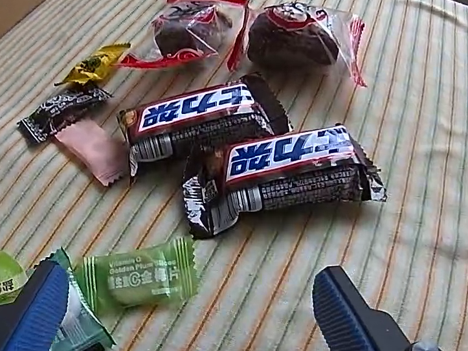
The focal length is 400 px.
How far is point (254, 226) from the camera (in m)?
0.156
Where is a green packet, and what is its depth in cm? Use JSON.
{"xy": [150, 274], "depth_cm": 14.4}
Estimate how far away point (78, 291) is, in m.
0.144
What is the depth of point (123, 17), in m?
0.269
